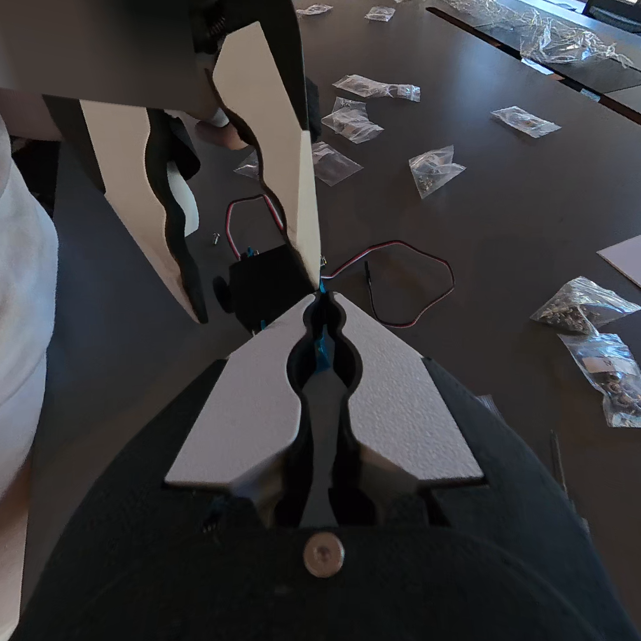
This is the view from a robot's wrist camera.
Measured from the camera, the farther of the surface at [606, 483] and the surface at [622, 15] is the surface at [622, 15].
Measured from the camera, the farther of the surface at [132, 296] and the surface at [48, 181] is the surface at [48, 181].
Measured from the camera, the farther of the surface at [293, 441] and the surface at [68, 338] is the surface at [68, 338].
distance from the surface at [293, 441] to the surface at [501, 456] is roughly 4.3 centimeters
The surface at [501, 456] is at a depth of 6.7 centimeters.
